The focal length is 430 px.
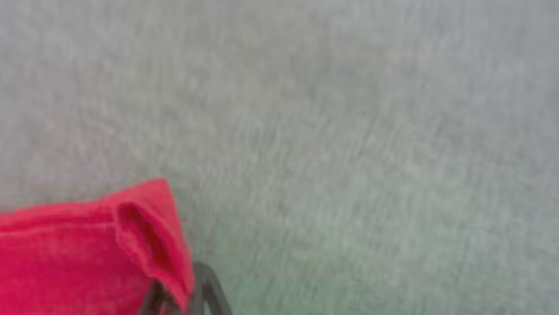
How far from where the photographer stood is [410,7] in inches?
7.09

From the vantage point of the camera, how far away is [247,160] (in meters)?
0.133

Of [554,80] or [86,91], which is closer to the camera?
[86,91]

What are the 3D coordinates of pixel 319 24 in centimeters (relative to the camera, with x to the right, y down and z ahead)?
(1.3, -4.6, 16.2)

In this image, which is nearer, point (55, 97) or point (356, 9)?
point (55, 97)

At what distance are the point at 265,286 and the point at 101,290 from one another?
47 mm

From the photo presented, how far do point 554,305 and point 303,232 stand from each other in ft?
0.290

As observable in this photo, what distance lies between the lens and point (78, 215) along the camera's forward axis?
3.97 inches

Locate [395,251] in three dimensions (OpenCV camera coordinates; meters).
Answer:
(0.035, 0.029, 0.141)

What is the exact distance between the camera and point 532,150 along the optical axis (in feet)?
0.572

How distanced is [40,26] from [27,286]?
0.265 ft

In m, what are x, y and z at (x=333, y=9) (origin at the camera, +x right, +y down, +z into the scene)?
(0.018, -0.053, 0.167)

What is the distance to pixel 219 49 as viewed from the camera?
0.472 feet

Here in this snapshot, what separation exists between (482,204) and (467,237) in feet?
0.044

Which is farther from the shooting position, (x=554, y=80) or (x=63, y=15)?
(x=554, y=80)

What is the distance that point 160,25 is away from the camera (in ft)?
0.456

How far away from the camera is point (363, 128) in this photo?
15.2cm

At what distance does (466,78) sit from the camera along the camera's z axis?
17.6 centimetres

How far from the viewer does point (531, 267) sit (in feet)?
0.514

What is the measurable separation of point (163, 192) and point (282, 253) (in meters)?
0.040

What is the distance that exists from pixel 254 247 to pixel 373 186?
4.4 cm
